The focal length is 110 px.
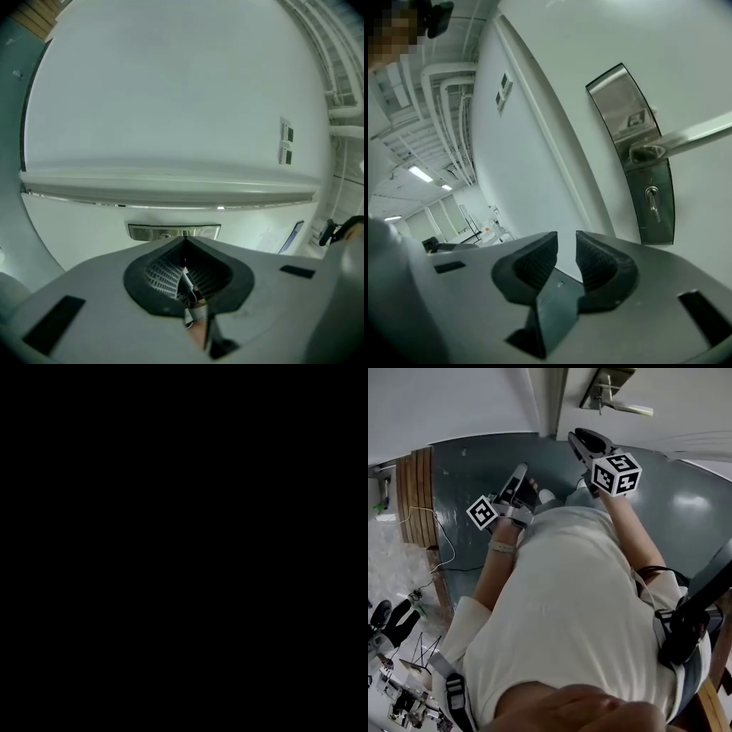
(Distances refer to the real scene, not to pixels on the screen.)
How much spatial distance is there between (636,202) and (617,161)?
81 millimetres

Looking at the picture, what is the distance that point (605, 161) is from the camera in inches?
6.76

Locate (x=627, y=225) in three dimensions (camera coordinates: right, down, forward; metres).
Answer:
(0.157, 0.092, 0.179)

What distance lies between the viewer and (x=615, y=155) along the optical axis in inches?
6.09

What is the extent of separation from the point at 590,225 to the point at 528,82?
0.484m

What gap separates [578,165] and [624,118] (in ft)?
0.480

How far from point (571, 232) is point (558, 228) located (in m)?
0.095

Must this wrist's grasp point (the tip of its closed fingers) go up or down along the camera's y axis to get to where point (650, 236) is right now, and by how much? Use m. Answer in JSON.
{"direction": "down", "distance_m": 0.059}

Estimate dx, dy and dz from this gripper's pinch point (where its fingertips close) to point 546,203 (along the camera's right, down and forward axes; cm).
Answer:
(-2.7, 4.9, 39.2)

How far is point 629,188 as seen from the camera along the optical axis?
155 millimetres

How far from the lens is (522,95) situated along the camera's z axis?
330 mm

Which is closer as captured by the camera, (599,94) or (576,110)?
(599,94)

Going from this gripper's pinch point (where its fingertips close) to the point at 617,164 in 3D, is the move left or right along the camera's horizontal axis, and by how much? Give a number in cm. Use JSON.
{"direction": "right", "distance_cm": 10.5}

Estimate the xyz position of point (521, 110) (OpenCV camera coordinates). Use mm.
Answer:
(-112, -268, 365)

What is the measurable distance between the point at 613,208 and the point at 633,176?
0.080m

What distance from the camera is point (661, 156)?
103mm

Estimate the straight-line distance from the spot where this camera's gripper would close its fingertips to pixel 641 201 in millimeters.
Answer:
154

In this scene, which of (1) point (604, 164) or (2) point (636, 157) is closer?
(2) point (636, 157)

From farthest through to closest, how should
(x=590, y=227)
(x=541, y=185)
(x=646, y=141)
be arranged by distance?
(x=541, y=185) > (x=590, y=227) > (x=646, y=141)

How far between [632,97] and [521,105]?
0.379 m

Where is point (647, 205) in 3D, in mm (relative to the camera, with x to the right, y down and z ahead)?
(165, 42, 139)

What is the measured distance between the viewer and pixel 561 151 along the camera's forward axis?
27.8cm

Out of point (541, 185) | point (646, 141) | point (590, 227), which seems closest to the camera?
point (646, 141)

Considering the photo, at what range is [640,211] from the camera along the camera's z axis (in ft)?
0.496

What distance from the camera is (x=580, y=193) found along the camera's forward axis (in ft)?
0.933

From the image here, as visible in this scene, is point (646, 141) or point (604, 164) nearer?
point (646, 141)

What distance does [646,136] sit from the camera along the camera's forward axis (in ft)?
0.362
